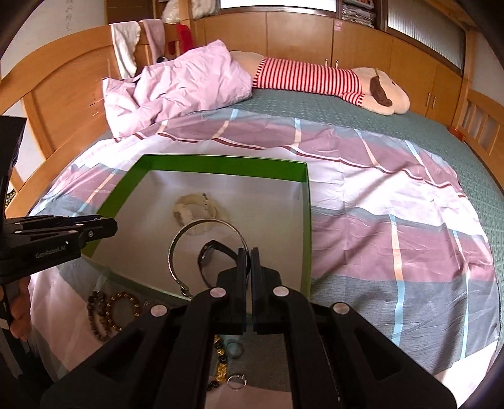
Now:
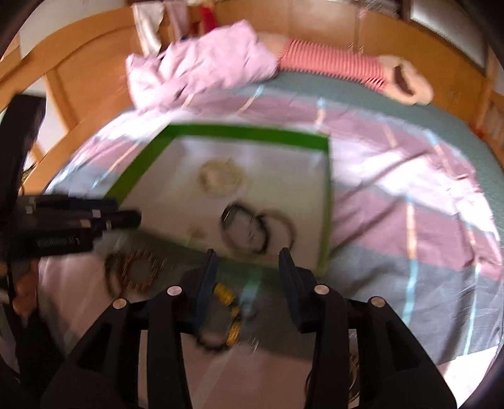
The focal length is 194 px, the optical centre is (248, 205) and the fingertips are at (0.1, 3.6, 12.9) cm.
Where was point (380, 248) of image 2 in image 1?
[365, 274]
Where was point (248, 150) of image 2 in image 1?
[223, 182]
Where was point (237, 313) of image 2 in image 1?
[223, 353]
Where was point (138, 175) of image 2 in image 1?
[116, 208]
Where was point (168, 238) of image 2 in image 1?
[145, 282]
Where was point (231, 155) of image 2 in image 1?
[207, 187]
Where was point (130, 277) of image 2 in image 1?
[113, 320]
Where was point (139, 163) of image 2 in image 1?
[117, 196]
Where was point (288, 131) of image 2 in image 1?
[264, 158]
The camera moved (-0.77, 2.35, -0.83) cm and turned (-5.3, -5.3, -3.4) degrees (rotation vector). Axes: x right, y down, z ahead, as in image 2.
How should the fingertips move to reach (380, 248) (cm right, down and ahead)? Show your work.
Match in image 1: (365, 274)
Lens distortion: too large to triangulate
Depth by eye ≈ 20.8 cm
Right of the camera ≈ 17.4 cm
Down from the camera ≈ 5.7 cm
From the fingertips = (right, down, depth) - fingertips = (17.4, 5.7, 20.8) - (0.1, 3.6, 12.9) = (17.3, 2.1, 7.9) cm
Between the fingers? no
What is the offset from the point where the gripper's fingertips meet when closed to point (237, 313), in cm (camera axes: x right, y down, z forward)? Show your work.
Match in image 1: (223, 353)
Lens distortion: too large to triangulate
Depth by eye ≈ 18.2 cm
Right of the camera ≈ -1.1 cm
Down from the camera ≈ 11.4 cm
From the fingertips = (right, down, depth) - fingertips = (-1.1, 11.4, 18.2) - (0.1, 3.6, 12.9) = (-1.2, 7.8, 5.3) cm
Between the fingers? no
